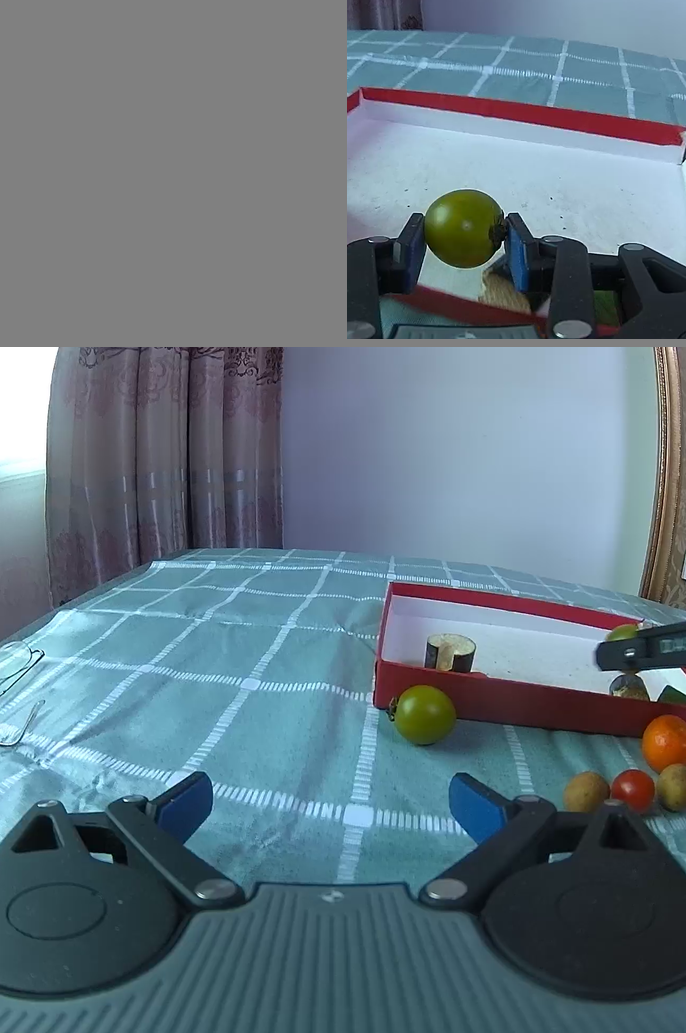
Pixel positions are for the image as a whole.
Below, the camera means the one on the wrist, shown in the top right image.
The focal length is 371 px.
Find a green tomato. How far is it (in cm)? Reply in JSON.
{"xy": [462, 228], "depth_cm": 12.6}
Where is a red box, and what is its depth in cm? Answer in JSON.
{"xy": [538, 110], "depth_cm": 31.4}
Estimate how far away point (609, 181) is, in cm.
27.1
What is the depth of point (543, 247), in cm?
9.8
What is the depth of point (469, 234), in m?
0.125
